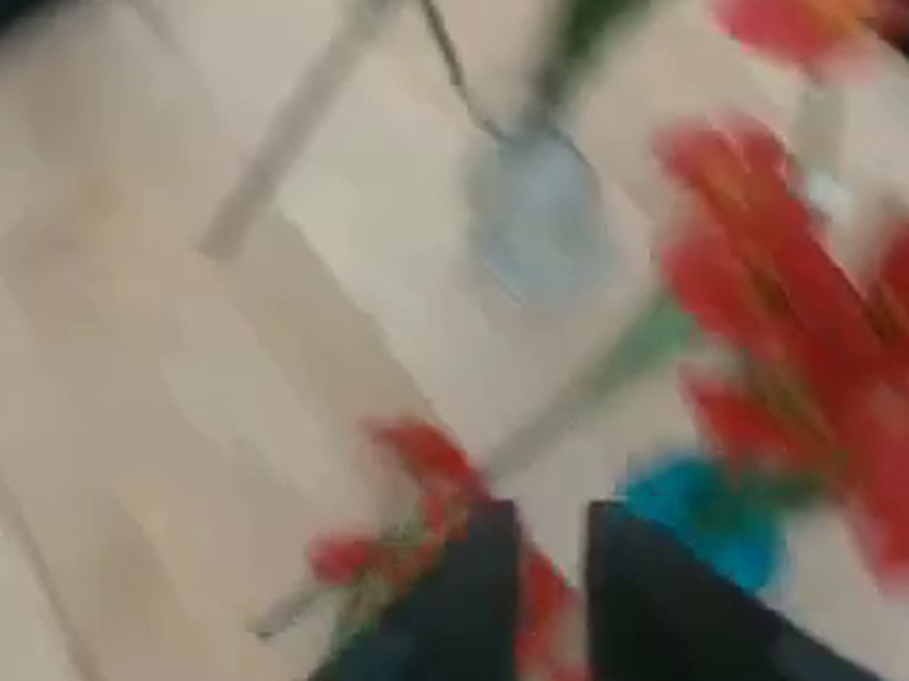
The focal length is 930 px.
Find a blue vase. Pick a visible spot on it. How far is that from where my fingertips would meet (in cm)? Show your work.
Where the fingertips would meet: at (562, 534), depth ≈ 10.9 cm
Blue vase: at (679, 494), depth ≈ 27.4 cm
Ahead = object depth − fingertip depth = 27.4 − 10.9 = 16.5 cm
Right of the fingertips ≈ 5.1 cm
Down from the fingertips ≈ 1.6 cm
Total distance = √(ahead² + right² + down²) = √(16.5² + 5.1² + 1.6²) = 17.3 cm
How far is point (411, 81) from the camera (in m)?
0.50
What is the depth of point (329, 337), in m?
0.45
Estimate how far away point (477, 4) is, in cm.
51.7
